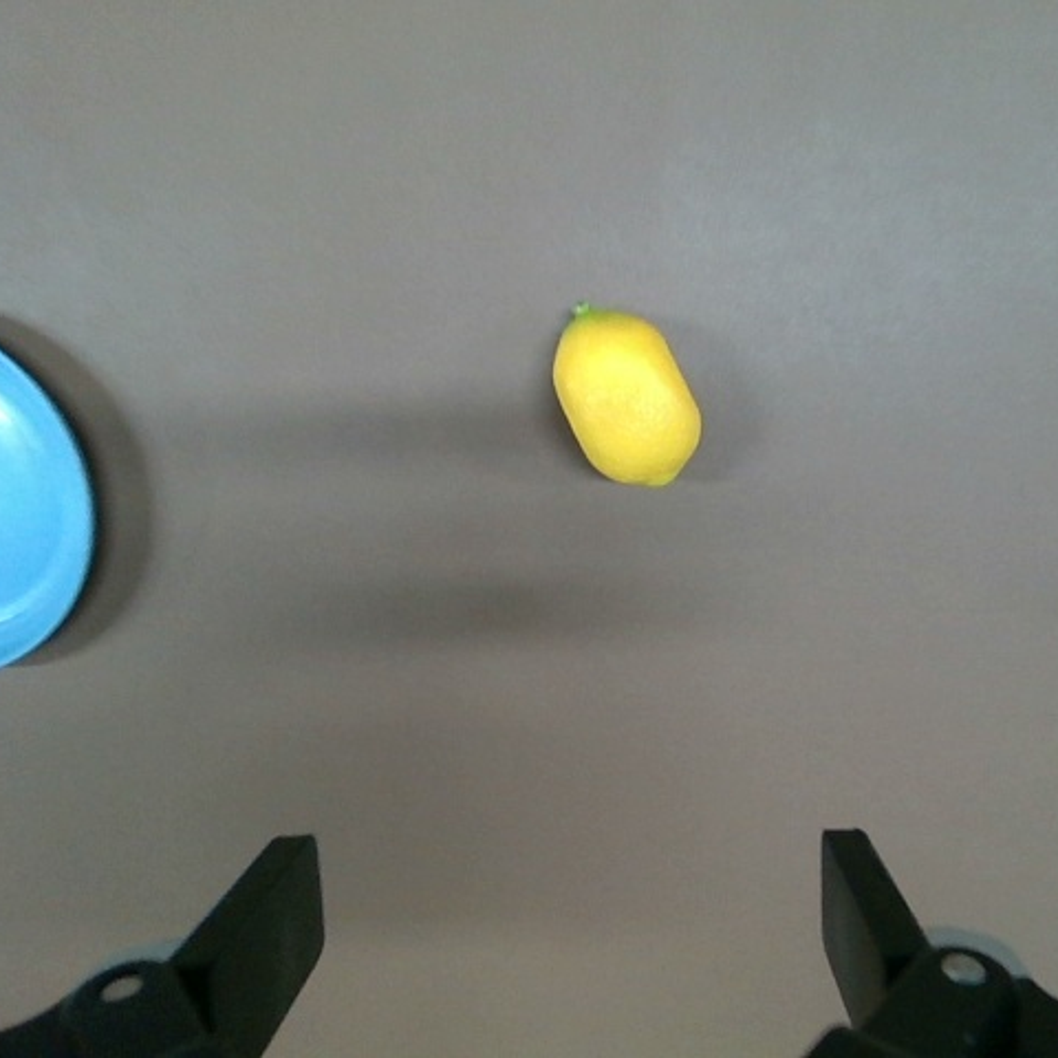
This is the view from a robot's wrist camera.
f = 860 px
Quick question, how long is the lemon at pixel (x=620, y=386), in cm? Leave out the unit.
9.6
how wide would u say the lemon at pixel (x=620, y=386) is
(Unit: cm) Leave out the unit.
5.6
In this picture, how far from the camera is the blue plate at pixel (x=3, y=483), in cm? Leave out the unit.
45.3
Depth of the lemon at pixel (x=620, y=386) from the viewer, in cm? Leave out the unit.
38.4
